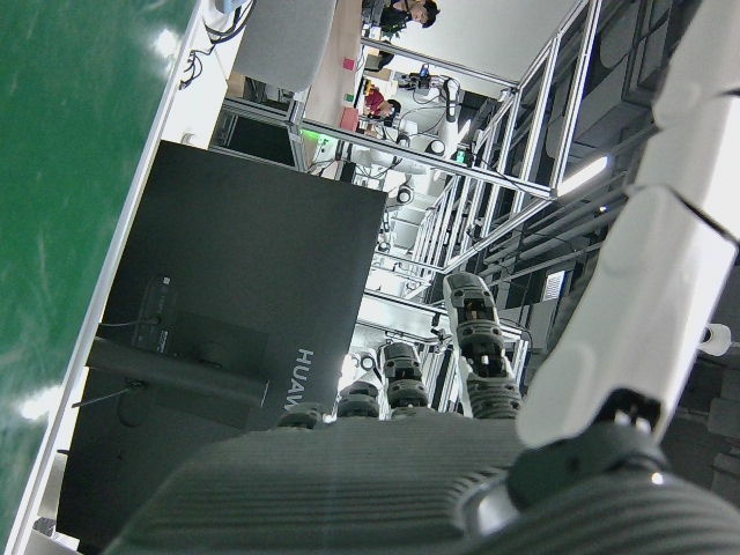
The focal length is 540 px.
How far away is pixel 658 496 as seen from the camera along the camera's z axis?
2.46 inches

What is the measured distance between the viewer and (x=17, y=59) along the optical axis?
0.497ft

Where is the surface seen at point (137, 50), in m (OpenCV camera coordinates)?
(-0.100, -0.098, 0.227)

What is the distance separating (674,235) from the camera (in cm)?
7.3

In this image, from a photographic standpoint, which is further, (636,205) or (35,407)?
(35,407)

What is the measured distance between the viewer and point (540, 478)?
0.241 feet

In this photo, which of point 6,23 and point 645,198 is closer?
point 645,198

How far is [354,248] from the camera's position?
2.175ft

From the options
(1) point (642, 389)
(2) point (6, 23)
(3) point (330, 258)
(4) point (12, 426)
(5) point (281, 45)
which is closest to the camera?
(1) point (642, 389)

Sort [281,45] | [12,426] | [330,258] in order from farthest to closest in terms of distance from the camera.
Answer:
[281,45], [330,258], [12,426]

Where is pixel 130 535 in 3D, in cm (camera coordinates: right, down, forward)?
(-3.4, 3.6, 7.6)

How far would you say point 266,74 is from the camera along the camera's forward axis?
1.622 metres

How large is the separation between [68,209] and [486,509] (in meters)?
0.198

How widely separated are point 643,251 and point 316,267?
0.599 m

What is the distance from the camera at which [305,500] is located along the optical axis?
3.09 inches

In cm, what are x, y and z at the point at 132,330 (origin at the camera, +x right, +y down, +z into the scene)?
(-30.0, 6.1, 67.1)

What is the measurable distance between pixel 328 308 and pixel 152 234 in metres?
0.246

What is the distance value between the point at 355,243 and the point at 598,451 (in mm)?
601

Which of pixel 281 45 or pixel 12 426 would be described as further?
pixel 281 45

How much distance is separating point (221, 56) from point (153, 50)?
1.001m

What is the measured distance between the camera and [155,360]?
1.910 feet

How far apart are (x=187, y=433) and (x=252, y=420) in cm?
8.4

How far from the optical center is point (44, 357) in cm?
22.3
